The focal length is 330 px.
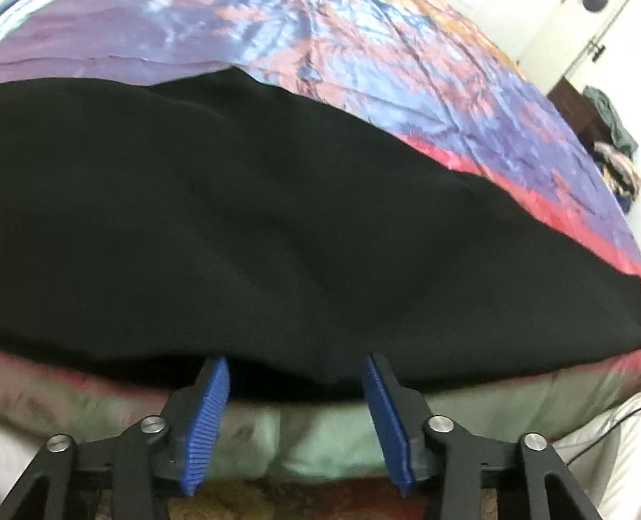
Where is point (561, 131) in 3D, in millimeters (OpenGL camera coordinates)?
(595, 317, -610)

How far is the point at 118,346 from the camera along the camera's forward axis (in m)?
0.106

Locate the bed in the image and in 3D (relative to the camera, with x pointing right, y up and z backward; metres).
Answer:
[298, 27], at (-0.023, 0.329, -0.385)

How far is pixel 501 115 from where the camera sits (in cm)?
47.1

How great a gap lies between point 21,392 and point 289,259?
0.167 meters

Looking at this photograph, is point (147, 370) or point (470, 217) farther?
point (470, 217)

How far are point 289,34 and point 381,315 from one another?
0.387 m

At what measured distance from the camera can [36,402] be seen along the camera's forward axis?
0.377 ft

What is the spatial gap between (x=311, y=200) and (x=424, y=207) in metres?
0.083

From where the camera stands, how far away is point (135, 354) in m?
0.107

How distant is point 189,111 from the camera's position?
0.186 m

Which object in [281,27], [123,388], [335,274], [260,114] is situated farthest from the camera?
[281,27]

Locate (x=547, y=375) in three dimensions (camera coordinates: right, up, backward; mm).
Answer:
(177, -85, -200)

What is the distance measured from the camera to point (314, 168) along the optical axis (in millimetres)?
205

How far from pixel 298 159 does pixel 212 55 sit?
202 mm

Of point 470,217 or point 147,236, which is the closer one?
point 147,236

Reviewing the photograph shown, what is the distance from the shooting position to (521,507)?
1.88 inches

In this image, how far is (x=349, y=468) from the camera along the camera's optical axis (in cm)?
16.2

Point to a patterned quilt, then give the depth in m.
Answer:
[406, 54], 0.454 m
